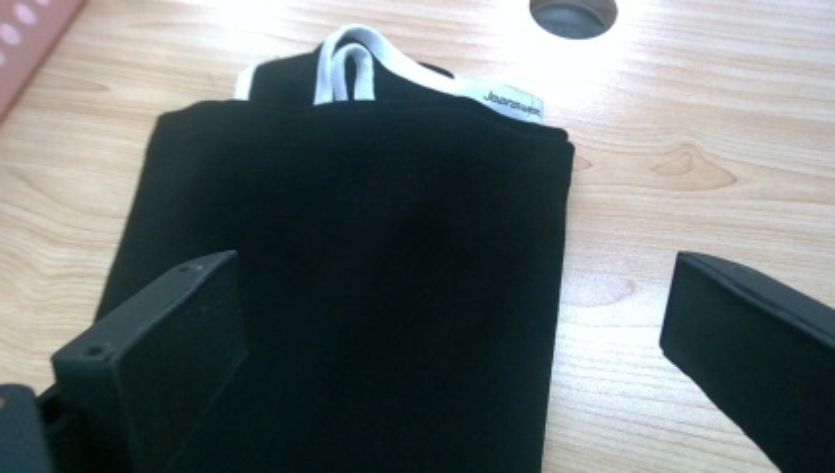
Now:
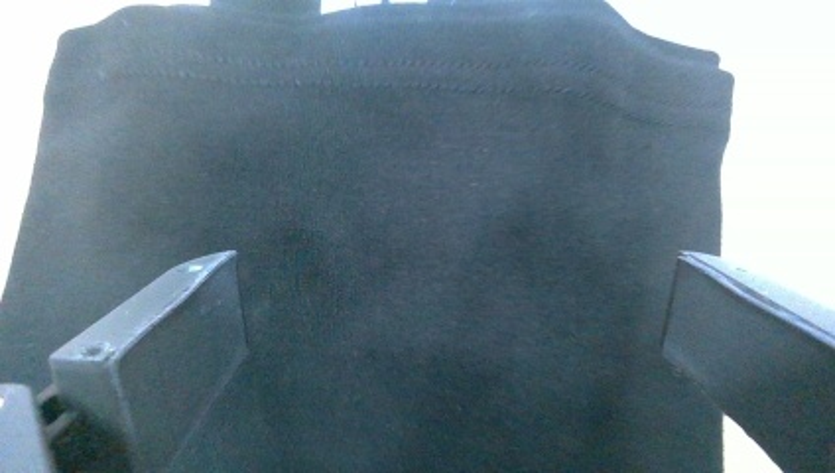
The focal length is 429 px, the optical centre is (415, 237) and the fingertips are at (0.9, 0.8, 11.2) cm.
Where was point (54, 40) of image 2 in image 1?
[156, 119]
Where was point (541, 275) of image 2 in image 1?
[429, 258]
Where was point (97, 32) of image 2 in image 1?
[183, 115]
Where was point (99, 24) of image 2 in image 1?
[184, 110]
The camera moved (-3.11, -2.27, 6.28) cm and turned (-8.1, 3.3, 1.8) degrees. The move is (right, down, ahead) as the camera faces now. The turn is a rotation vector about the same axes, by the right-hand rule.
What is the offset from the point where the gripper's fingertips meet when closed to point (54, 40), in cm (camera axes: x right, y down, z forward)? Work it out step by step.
Same point in image 1: (156, 119)
Lens distortion: small
Without the rotation = (156, 119) rotated by (8.1, -3.3, -1.8) degrees = (101, 54)
Shift in x = 101 - 54 = 47 px
Pixels from centre = 101 - 415 = -314 px
Depth = (focal length × move right - pixels from centre × move ahead) / shift = (429 × (-3.11) - (-314) × 6.28) / 47 = (-1334.19 - (-1971.92)) / 47 = 637.73 / 47 = 13.6 cm
Right of the camera ≈ -11.6 cm
Down from the camera ≈ -6.3 cm
Offset = (right, down, depth) - fingertips = (-11.6, -6.3, 13.6) - (0.9, 0.8, 11.2) = (-12.5, -7.1, 2.4) cm
Would closing now pinch that exact spot? no
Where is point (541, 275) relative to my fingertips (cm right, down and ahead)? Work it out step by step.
Same point in image 1: (429, 258)
Lens distortion: small
Without the rotation = (429, 258) rotated by (8.1, -3.3, -1.8) degrees = (404, 197)
Shift in x = 404 - 541 = -137 px
Pixels from centre = 404 - 415 = -11 px
Depth = (focal length × move right - pixels from centre × move ahead) / shift = (429 × (-3.11) - (-11) × 6.28) / (-137) = (-1334.19 - (-69.08)) / (-137) = -1265.11 / (-137) = 9.2 cm
Right of the camera = (x - centre x) × depth / focal length = (541 - 415) × 9.2 / 429 = 2.7 cm
Down from the camera = (y - centre y) × depth / focal length = (275 - 237) × 9.2 / 429 = 0.8 cm
Offset = (right, down, depth) - fingertips = (2.7, 0.8, 9.2) - (0.9, 0.8, 11.2) = (1.8, 0.0, -2.0) cm
Would closing now pinch that exact spot? yes
